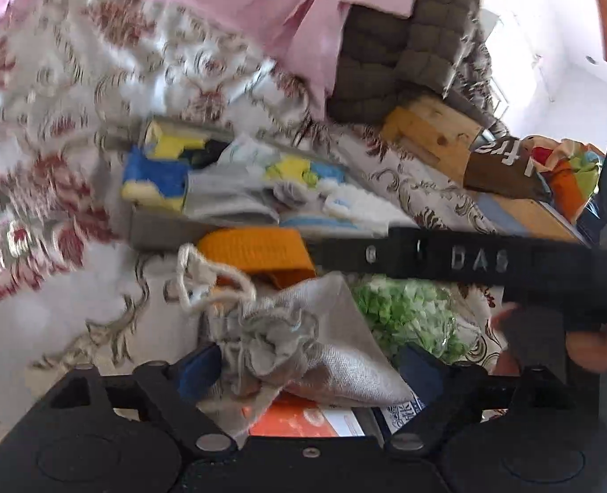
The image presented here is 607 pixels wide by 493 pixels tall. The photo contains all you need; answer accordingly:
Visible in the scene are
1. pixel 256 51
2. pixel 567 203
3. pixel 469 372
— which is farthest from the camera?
pixel 256 51

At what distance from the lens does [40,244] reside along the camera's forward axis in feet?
0.556

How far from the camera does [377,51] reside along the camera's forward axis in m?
0.745

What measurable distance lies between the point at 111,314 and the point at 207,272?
6.3 cm

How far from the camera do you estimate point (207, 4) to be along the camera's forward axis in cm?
71.2

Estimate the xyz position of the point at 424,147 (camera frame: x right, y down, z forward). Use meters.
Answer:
(0.281, -0.234, 0.718)

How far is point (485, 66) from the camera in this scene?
0.831 metres

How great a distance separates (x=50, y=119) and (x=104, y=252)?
0.755 feet

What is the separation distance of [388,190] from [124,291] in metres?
0.494

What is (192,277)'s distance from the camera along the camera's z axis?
0.180 metres

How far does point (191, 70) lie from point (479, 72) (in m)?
0.842

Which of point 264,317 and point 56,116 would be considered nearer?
point 264,317

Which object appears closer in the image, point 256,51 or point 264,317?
point 264,317

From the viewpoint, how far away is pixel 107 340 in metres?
0.148

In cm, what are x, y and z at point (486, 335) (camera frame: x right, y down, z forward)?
(22.0, 10.4, 34.4)

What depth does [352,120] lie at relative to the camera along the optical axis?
799mm

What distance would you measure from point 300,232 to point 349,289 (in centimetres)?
7.1

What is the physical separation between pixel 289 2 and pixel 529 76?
172.6 centimetres

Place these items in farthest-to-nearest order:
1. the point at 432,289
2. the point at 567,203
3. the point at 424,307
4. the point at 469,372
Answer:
the point at 567,203
the point at 432,289
the point at 424,307
the point at 469,372

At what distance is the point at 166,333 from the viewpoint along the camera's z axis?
0.164 metres

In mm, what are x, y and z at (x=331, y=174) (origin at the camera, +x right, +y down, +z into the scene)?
(48, -125, 565)

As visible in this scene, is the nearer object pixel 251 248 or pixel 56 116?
pixel 251 248

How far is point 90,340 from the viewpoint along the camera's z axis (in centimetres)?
14.2
